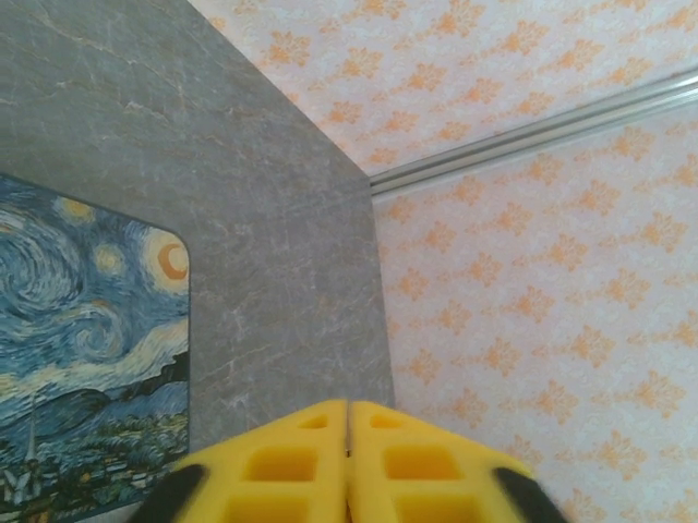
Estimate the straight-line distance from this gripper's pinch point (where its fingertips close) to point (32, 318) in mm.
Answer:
136

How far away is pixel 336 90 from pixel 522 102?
0.29 m

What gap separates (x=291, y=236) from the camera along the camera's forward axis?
48.6cm

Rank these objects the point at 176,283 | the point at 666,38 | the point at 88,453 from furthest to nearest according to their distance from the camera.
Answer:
1. the point at 666,38
2. the point at 176,283
3. the point at 88,453

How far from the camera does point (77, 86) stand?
28.3 centimetres

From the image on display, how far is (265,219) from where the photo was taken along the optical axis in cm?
44.5

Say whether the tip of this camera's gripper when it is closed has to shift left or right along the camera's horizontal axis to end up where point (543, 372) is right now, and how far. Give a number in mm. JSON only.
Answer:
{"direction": "right", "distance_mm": 291}

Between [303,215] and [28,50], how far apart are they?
0.31 meters

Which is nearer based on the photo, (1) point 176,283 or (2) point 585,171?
(1) point 176,283

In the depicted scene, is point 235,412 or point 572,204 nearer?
point 235,412

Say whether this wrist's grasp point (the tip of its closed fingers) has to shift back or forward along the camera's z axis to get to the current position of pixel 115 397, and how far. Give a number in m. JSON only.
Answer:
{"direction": "forward", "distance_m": 0.088}

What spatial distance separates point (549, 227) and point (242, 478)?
695 millimetres

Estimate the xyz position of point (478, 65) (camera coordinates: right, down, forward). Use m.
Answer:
(0.176, -0.258, 0.558)

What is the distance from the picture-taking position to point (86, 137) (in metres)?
0.28

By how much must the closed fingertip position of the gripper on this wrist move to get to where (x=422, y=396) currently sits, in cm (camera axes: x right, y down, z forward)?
(12.7, 18.3, 60.4)

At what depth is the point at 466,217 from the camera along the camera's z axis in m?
0.73

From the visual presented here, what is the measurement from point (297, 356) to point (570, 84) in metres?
0.54

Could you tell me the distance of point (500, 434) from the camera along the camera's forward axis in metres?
0.63

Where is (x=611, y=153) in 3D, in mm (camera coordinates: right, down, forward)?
(407, -167, 646)

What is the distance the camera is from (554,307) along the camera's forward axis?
636 millimetres

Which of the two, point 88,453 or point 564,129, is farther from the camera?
point 564,129

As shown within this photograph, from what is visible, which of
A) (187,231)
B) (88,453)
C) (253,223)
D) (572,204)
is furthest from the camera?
(572,204)

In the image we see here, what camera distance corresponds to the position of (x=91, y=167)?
279 mm

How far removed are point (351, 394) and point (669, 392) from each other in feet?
1.35

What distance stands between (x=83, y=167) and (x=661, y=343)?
68.0 centimetres

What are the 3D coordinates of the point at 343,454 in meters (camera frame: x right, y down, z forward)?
(0.000, 0.031, 0.069)

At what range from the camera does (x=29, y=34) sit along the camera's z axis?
0.26 m
